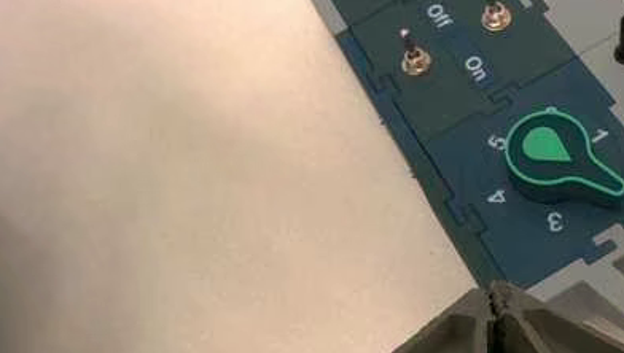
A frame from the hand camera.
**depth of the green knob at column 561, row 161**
31.5 centimeters

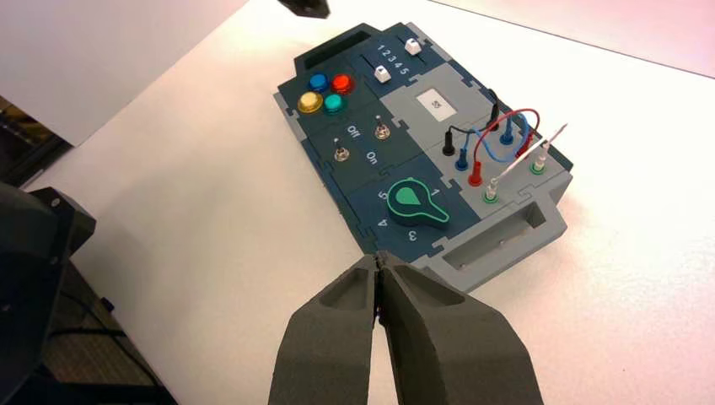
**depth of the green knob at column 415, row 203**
35.0 centimeters

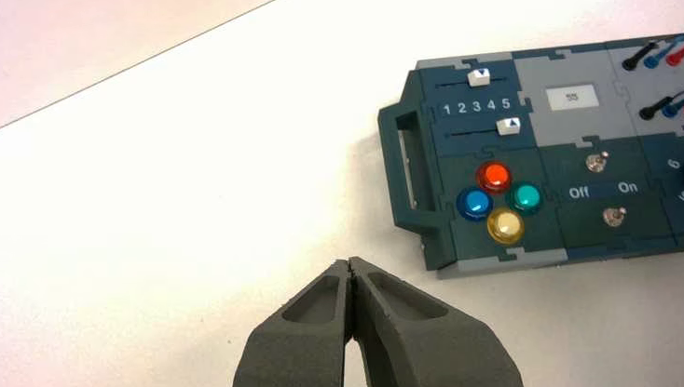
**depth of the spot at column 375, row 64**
52.6 centimeters

